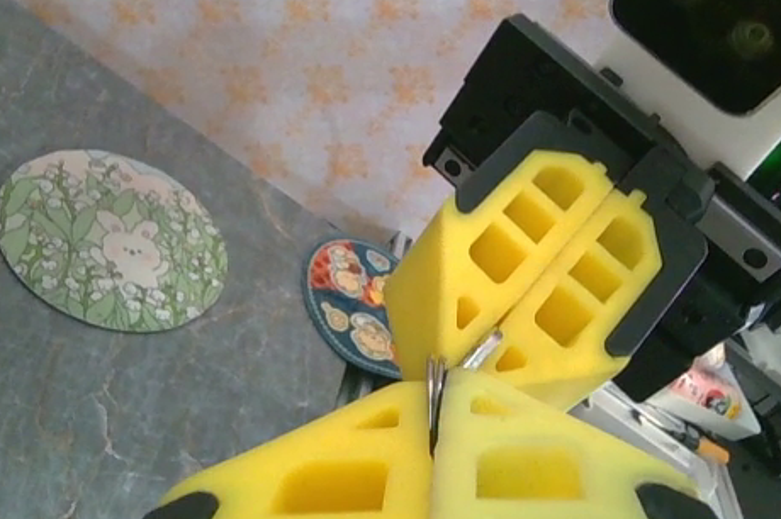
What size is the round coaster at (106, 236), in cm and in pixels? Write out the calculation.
True span ≈ 17.9 cm
Edge pixels: (2, 186), (217, 294)
Span in the image = √((217 − 2)² + (294 − 186)²) = 241 px
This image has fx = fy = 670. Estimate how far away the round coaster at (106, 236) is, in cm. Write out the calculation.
Depth = focal length × true span / span in the image = 670 × 17.9 / 241 = 49.8 cm
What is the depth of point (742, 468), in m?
2.79
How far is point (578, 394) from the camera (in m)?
0.14
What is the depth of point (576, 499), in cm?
7.1
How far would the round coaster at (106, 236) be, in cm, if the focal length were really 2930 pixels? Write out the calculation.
Depth = focal length × true span / span in the image = 2930 × 17.9 / 241 = 217.6 cm
